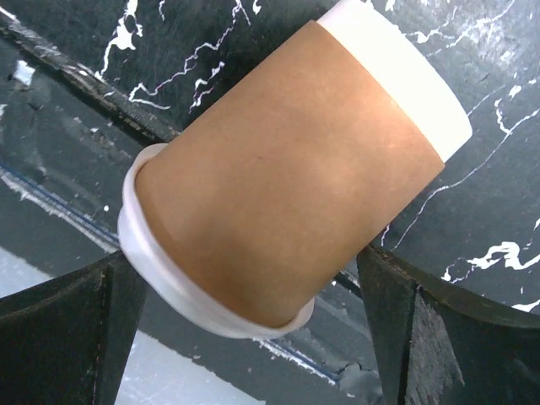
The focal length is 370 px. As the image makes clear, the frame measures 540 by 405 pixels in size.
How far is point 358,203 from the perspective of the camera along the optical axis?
0.357 ft

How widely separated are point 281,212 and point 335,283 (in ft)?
0.386

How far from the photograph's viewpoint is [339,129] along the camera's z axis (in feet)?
0.342

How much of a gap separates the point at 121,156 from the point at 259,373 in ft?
0.551

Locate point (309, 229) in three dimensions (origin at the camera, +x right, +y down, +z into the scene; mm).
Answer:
(12, 8, 108)

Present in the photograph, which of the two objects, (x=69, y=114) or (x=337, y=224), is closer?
(x=337, y=224)

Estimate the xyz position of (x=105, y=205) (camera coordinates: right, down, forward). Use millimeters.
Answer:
(-92, 2, 206)

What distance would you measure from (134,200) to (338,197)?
0.062 metres

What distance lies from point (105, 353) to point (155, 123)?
10.9 centimetres

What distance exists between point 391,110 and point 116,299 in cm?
10.1

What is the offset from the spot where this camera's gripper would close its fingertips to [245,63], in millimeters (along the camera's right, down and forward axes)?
(-4, -79, 9)

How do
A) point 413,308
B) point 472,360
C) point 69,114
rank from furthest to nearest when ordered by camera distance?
point 69,114 → point 413,308 → point 472,360

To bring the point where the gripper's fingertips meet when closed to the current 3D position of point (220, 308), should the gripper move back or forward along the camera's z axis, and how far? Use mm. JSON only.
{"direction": "back", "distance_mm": 40}

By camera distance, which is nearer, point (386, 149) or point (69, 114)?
point (386, 149)

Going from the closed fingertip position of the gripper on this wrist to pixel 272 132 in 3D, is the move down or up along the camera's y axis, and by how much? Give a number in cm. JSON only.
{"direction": "up", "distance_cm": 3.9}

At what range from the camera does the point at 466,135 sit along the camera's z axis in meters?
0.113

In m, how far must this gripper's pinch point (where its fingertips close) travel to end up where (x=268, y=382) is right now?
0.148

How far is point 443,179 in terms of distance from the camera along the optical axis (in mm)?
169

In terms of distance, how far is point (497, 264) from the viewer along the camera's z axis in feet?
0.609

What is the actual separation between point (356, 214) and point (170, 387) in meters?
0.233

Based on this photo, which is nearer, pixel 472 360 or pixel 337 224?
pixel 472 360

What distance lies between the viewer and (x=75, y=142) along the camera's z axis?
191 mm

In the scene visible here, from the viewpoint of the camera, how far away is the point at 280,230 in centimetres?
10.7

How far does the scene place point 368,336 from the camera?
0.225m

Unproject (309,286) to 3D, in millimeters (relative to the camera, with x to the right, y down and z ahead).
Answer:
(13, 27, 117)

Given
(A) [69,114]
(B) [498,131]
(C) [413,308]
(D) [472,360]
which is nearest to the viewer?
(D) [472,360]

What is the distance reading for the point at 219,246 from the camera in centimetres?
10.7
